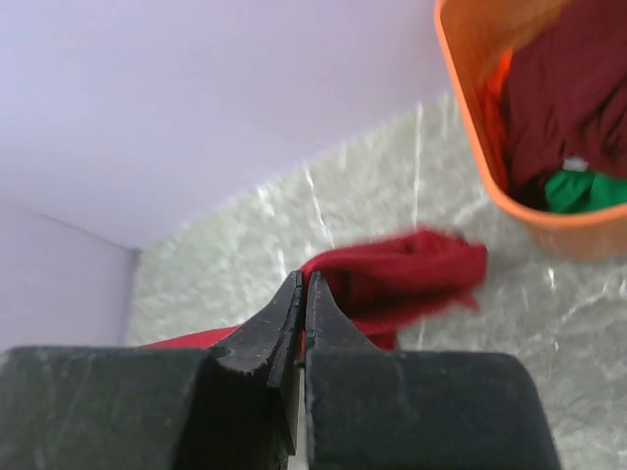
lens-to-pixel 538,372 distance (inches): 17
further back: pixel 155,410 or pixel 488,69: pixel 488,69
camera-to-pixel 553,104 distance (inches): 15
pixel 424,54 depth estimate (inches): 23
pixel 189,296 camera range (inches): 32
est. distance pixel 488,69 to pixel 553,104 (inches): 7
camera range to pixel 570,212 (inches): 15
